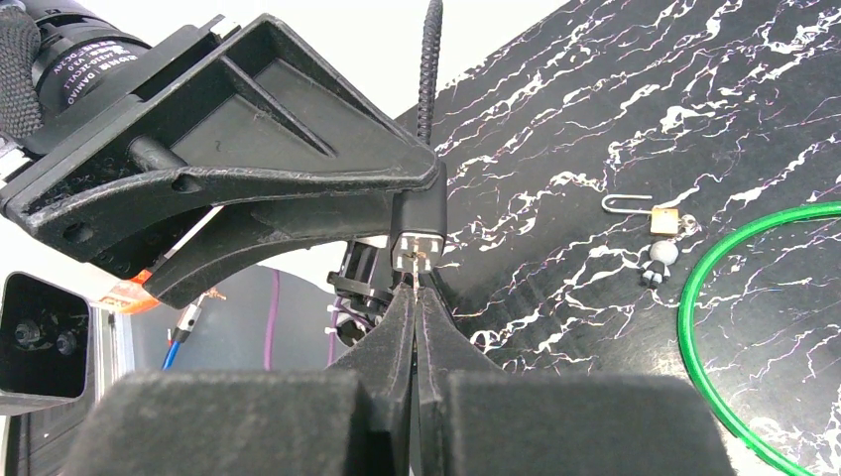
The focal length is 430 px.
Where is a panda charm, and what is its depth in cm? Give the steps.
Pixel: (663, 252)
Endpoints: (649, 287), (668, 241)
Apparent size = √((668 − 649)² + (287 − 241)²) = 50 px
Physical size ≈ 5.2 cm
Distance from the camera = focal length × physical size / apparent size = 430 × 5.2 / 50 = 44.7 cm
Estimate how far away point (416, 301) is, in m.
0.130
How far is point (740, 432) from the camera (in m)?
0.380
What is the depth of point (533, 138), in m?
0.577
